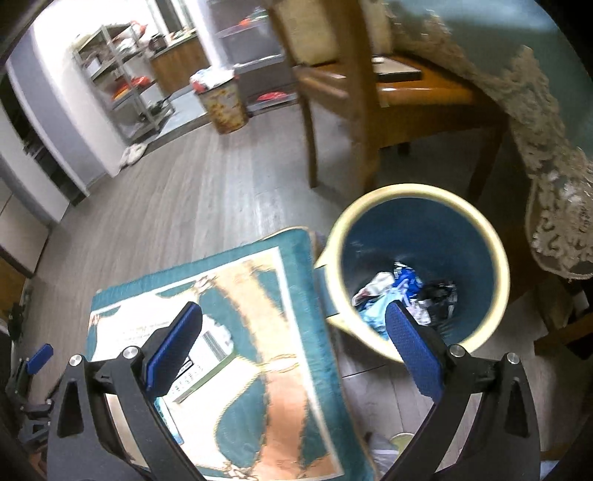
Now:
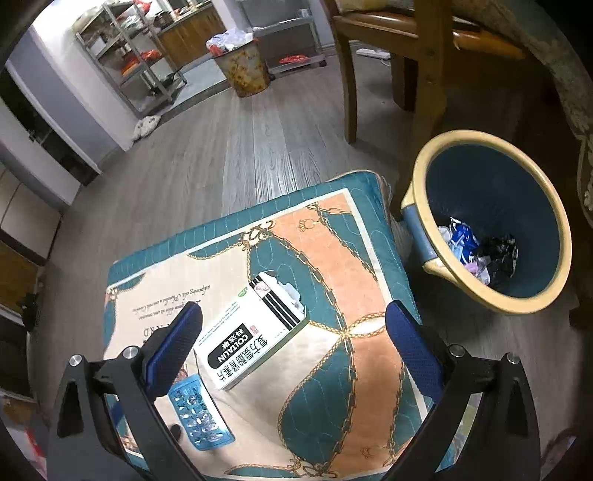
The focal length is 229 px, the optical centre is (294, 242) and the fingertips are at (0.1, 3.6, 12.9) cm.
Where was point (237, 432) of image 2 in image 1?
[185, 437]
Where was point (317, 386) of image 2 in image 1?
[241, 406]
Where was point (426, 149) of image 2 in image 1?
[349, 210]
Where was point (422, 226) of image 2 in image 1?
[327, 286]
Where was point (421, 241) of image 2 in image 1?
[326, 299]
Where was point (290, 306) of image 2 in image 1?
[221, 343]
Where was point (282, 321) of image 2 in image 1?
[215, 354]
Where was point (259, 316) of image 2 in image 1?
[199, 349]
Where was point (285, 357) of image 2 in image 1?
[218, 382]
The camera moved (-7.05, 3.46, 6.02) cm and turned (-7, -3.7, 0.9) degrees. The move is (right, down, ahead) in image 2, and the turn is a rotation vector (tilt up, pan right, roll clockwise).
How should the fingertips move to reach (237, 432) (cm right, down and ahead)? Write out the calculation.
Match in image 1: (185, 437)
Lens distortion: too large to triangulate
Estimated depth: about 18.3 cm
Right of the camera: about -6.3 cm
Down from the camera: about 21.4 cm
From the fingertips = (right, down, depth) - fingertips = (-6.3, 21.4, 18.3) - (0.1, 3.6, 12.9) = (-6.4, 17.8, 5.4) cm
Is that point where the fingertips would close? no
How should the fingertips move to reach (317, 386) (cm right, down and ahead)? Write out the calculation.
Match in image 1: (241, 406)
Lens distortion: too large to triangulate
Estimated depth: about 19.2 cm
Right of the camera: about 2.3 cm
Down from the camera: about 14.3 cm
From the fingertips = (right, down, depth) - fingertips = (2.3, 14.3, 19.2) - (0.1, 3.6, 12.9) = (2.2, 10.7, 6.3) cm
Is that point where the fingertips would close? no
